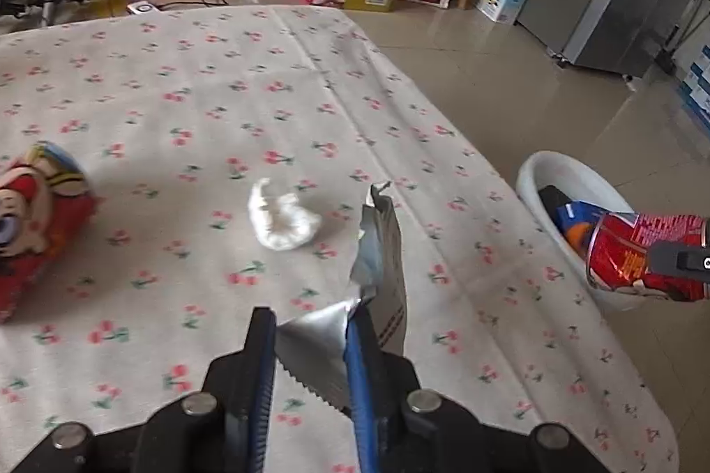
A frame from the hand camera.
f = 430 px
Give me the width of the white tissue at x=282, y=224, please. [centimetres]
4.1 centimetres
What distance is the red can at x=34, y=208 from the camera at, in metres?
0.168 metres
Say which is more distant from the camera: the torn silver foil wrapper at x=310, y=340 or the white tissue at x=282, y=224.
the white tissue
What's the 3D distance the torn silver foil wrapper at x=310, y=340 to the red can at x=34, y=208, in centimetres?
14.0 centimetres
